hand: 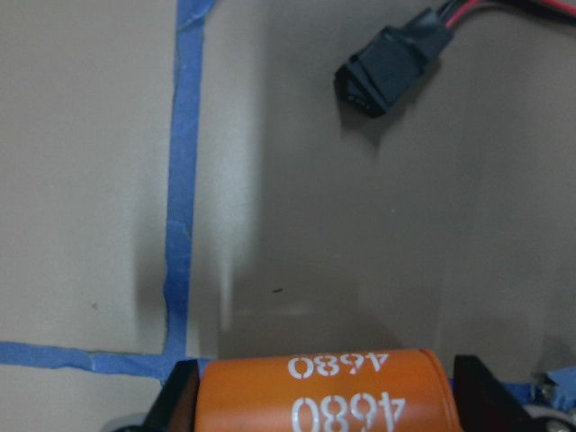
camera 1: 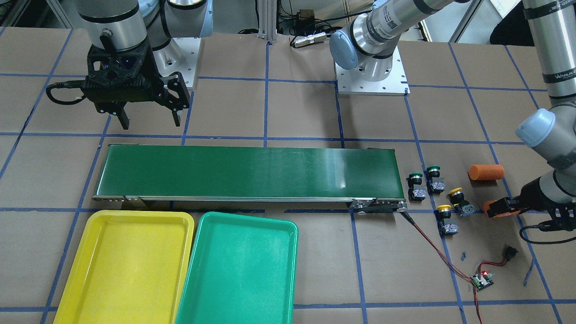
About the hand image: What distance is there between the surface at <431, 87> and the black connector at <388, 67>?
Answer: The direct distance between the surface at <431, 87> and the black connector at <388, 67> works out to 25mm.
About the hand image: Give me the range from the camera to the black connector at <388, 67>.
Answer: The black connector at <388, 67> is at a depth of 134mm.
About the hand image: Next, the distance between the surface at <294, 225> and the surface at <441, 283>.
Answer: As the crow flies, the surface at <294, 225> to the surface at <441, 283> is 61mm.
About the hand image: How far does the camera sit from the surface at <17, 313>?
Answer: From the lens, the surface at <17, 313> is about 162mm away.
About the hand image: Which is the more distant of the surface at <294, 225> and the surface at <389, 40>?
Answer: When the surface at <294, 225> and the surface at <389, 40> are compared by camera distance, the farther is the surface at <294, 225>.
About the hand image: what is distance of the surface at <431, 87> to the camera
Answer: From the lens, the surface at <431, 87> is about 150mm away.
